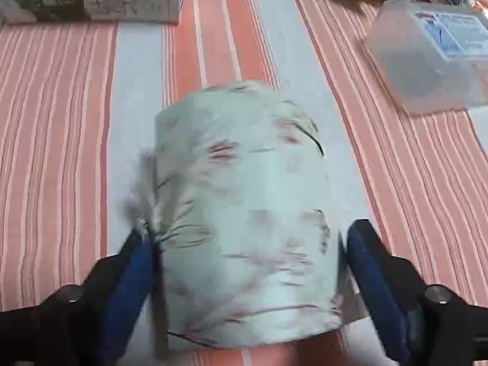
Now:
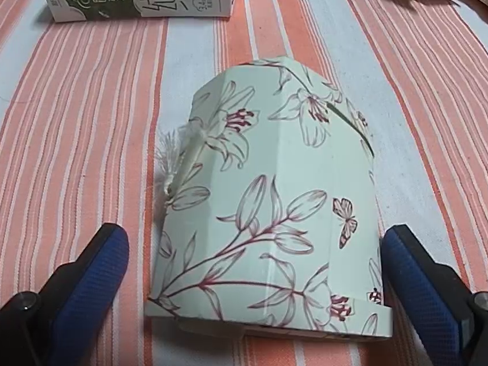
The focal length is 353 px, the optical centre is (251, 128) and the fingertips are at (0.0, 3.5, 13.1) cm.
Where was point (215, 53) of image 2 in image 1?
[163, 61]
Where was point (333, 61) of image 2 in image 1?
[278, 69]
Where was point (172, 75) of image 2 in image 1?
[122, 85]
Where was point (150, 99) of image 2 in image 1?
[100, 112]
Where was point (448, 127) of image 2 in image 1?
[387, 138]
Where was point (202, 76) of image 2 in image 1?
[152, 87]
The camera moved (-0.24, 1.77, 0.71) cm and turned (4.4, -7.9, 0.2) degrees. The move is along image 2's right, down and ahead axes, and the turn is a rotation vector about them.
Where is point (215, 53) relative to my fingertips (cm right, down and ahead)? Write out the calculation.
In image 1: (163, 61)
Lens distortion: small
With the camera's turn undone = (163, 61) rotated by (-4.4, 7.9, -0.2) degrees = (214, 90)
Disparity in y = 90 - 53 = 37 px
Pixels from centre = 90 - 128 = -38 px
Depth = (focal length * move down - pixels from centre * move ahead) / disparity = (353 * 1.77 - (-38) * 0.71) / 37 = (624.81 - (-26.98)) / 37 = 651.79 / 37 = 17.6 cm
Right of the camera = (x - centre x) * depth / focal length = (215 - 251) * 17.6 / 353 = -1.8 cm
Down from the camera = (y - centre y) * depth / focal length = (53 - 128) * 17.6 / 353 = -3.7 cm
Offset = (right, down, depth) - fingertips = (-1.8, -3.7, 17.6) - (0.0, 3.5, 13.1) = (-1.8, -7.2, 4.5) cm
Between the fingers? no
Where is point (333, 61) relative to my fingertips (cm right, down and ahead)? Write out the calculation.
In image 1: (278, 69)
Lens distortion: small
With the camera's turn undone = (278, 69) rotated by (-4.4, 7.9, -0.2) degrees = (327, 96)
Disparity in y = 96 - 61 = 35 px
Pixels from centre = 96 - 128 = -32 px
Depth = (focal length * move down - pixels from centre * move ahead) / disparity = (353 * 1.77 - (-32) * 0.71) / 35 = (624.81 - (-22.72)) / 35 = 647.53 / 35 = 18.5 cm
Right of the camera = (x - centre x) * depth / focal length = (333 - 251) * 18.5 / 353 = 4.3 cm
Down from the camera = (y - centre y) * depth / focal length = (61 - 128) * 18.5 / 353 = -3.5 cm
Offset = (right, down, depth) - fingertips = (4.3, -3.5, 18.5) - (0.0, 3.5, 13.1) = (4.3, -7.0, 5.4) cm
Between the fingers? no
